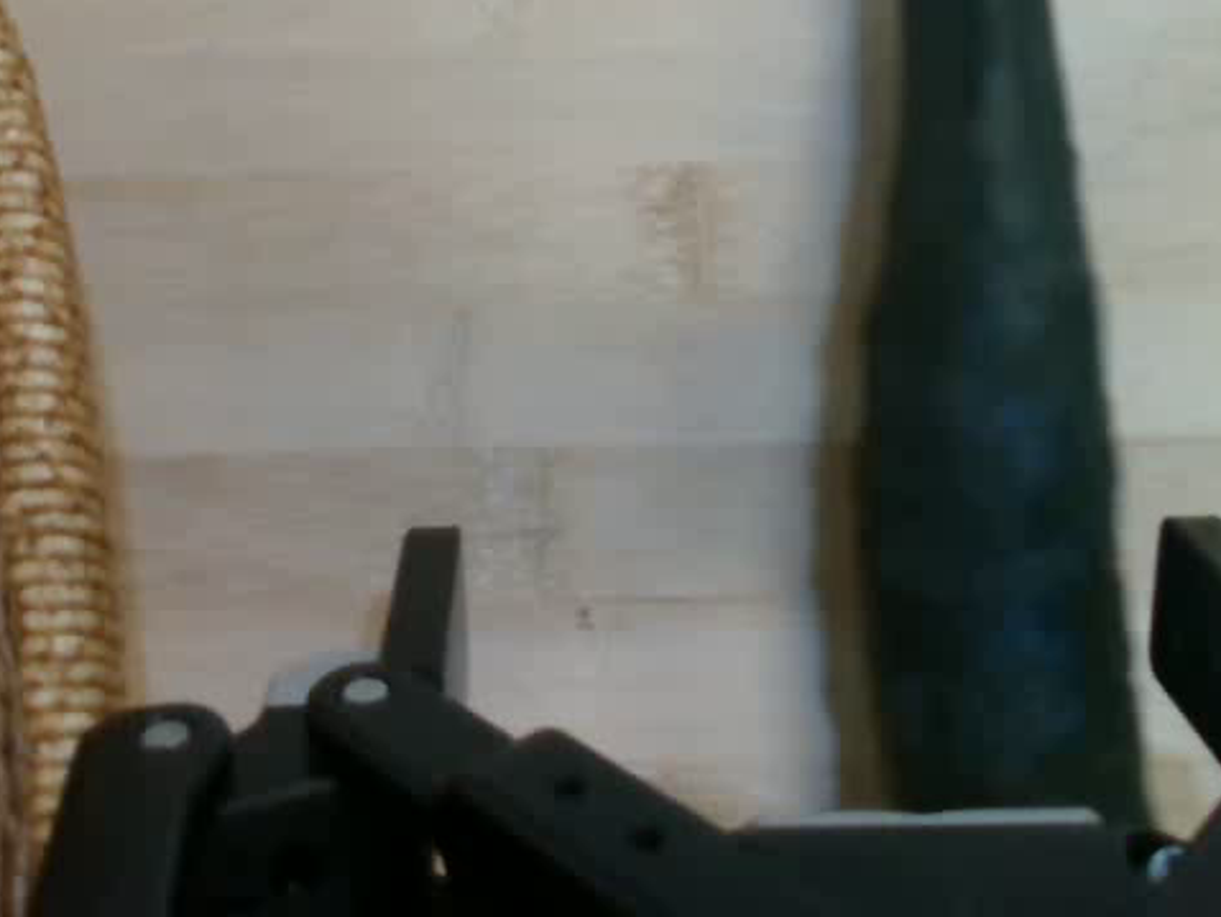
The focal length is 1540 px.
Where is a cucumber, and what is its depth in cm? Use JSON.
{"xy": [987, 463], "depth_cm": 22.8}
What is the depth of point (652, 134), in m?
0.260
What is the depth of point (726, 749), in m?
0.229
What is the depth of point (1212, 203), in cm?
25.1
